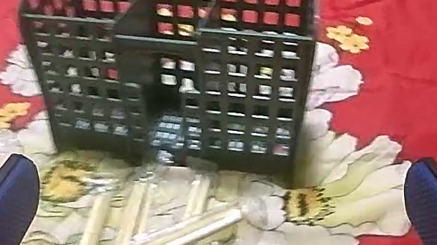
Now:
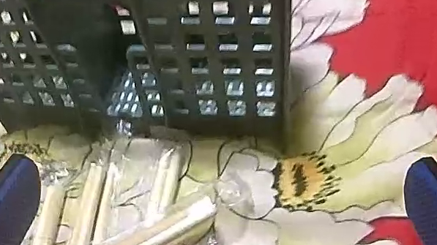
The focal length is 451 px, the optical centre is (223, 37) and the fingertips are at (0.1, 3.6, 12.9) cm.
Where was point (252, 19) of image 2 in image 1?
[282, 79]
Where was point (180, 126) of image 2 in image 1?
[211, 158]
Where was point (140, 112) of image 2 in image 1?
[180, 144]
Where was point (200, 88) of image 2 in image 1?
[233, 128]
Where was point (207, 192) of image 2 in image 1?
[231, 206]
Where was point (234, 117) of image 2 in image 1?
[256, 154]
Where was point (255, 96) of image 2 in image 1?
[274, 138]
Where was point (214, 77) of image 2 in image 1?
[245, 120]
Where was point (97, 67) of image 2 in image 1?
[144, 107]
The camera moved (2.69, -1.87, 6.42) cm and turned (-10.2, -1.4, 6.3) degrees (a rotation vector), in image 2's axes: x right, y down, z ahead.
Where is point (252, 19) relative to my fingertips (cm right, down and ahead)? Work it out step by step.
In image 1: (282, 79)
Lens distortion: small
With the camera's turn undone = (282, 79) rotated by (10.2, 1.4, -6.3) degrees = (293, -9)
Parallax in x = 293 - 252 = 41 px
Pixels from centre = 293 - 223 = 70 px
Depth = (focal length · move right - pixels from centre · move ahead) / parallax = (451 · 2.69 - 70 · 6.42) / 41 = (1213.19 - 449.4) / 41 = 763.79 / 41 = 18.6 cm
Right of the camera = (x - centre x) · depth / focal length = (252 - 223) · 18.6 / 451 = 1.2 cm
Down from the camera = (y - centre y) · depth / focal length = (19 - 37) · 18.6 / 451 = -0.7 cm
Offset = (right, down, depth) - fingertips = (1.2, -0.7, 18.6) - (0.1, 3.6, 12.9) = (1.1, -4.3, 5.7) cm
Between the fingers? no
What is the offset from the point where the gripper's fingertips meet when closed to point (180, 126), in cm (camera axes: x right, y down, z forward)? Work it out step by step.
In image 1: (211, 158)
Lens distortion: small
With the camera's turn undone = (211, 158) rotated by (10.2, 1.4, -6.3) degrees = (231, 75)
Parallax in x = 231 - 180 = 51 px
Pixels from centre = 231 - 223 = 8 px
Depth = (focal length · move right - pixels from centre · move ahead) / parallax = (451 · 2.69 - 8 · 6.42) / 51 = (1213.19 - 51.36) / 51 = 1161.83 / 51 = 22.8 cm
Right of the camera = (x - centre x) · depth / focal length = (180 - 223) · 22.8 / 451 = -2.2 cm
Down from the camera = (y - centre y) · depth / focal length = (126 - 37) · 22.8 / 451 = 4.5 cm
Offset = (right, down, depth) - fingertips = (-2.2, 4.5, 22.8) - (0.1, 3.6, 12.9) = (-2.3, 0.9, 9.9) cm
Between the fingers? no
